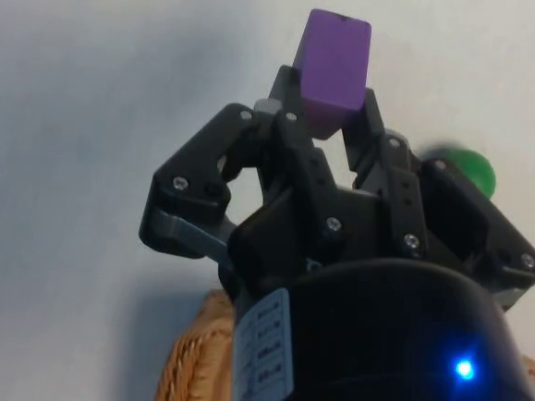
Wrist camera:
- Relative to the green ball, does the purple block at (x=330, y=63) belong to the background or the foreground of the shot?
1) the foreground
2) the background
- 1
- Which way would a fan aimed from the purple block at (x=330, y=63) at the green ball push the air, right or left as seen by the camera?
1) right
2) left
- 1
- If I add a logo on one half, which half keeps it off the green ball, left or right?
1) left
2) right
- 1
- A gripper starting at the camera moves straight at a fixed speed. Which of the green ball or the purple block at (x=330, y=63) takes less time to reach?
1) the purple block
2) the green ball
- 1
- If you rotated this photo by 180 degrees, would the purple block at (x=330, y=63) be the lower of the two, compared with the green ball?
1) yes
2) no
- 1
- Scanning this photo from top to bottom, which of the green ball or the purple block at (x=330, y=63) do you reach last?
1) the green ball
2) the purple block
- 1
